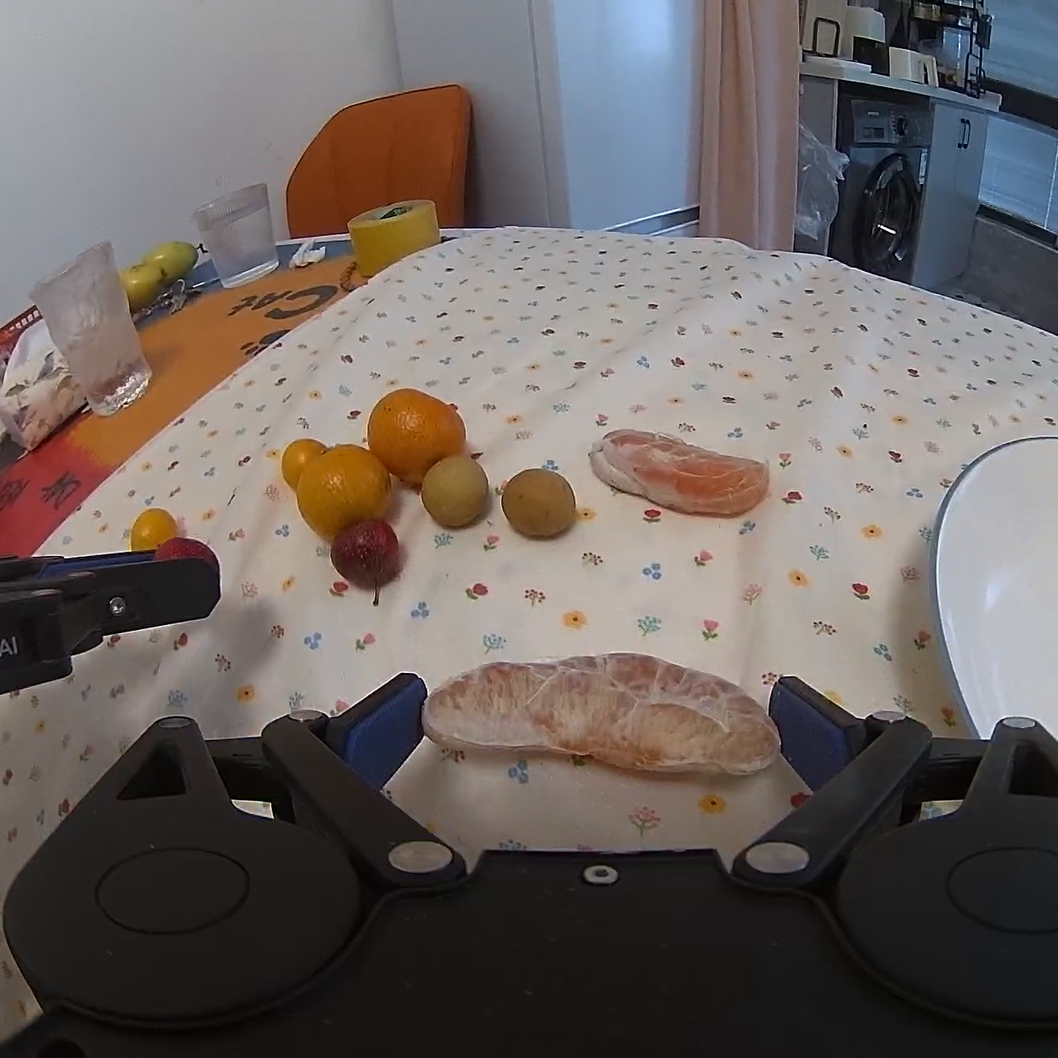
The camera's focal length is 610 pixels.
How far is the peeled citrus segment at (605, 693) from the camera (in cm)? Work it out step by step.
Real size: about 2.5 cm
Edge pixels: (597, 763), (610, 653)
Size in pixels = sqrt((610 - 597)^2 + (763 - 653)^2) = 111 px
Distance = focal length * real size / size in pixels = 610 * 2.5 / 111 = 13.7 cm
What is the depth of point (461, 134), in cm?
85.7
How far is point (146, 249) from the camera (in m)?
0.843
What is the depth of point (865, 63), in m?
1.313
